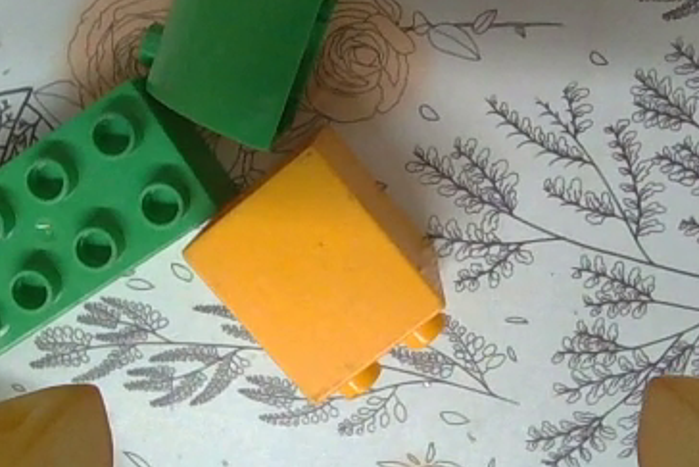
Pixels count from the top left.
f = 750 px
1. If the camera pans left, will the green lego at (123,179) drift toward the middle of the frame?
yes
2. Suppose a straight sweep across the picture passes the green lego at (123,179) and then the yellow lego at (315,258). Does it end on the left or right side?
right
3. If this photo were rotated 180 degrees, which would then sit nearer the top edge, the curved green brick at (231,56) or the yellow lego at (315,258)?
the yellow lego
